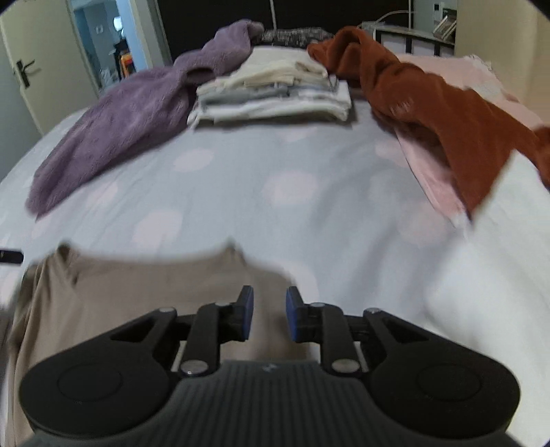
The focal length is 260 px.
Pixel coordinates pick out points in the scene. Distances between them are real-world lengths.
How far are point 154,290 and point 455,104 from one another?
1.337ft

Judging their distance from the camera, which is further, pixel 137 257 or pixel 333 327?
pixel 137 257

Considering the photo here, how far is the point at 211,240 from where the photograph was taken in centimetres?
28.4

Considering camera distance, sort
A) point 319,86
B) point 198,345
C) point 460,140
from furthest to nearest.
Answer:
point 319,86 → point 460,140 → point 198,345

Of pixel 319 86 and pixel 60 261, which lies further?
pixel 319 86

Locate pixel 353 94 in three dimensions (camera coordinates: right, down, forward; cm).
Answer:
(18.5, -31.4, 51.4)

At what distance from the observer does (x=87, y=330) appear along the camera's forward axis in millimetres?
211

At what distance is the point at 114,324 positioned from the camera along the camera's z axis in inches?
8.42

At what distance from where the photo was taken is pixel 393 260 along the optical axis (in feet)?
0.787

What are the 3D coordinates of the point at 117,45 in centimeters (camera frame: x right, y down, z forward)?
(-253.7, -302.7, 277.2)

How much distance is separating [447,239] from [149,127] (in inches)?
20.39

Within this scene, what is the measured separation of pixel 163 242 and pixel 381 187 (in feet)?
0.923

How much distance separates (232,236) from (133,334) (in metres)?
0.216

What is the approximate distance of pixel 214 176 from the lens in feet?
1.189

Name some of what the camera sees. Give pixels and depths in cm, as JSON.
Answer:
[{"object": "rust-brown garment", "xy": [430, 103], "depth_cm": 25.2}, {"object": "fuzzy purple garment", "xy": [117, 127], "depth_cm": 41.3}]

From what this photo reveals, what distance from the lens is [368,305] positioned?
0.214 metres

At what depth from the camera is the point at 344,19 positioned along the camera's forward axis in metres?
1.198

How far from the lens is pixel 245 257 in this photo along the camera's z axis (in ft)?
0.865
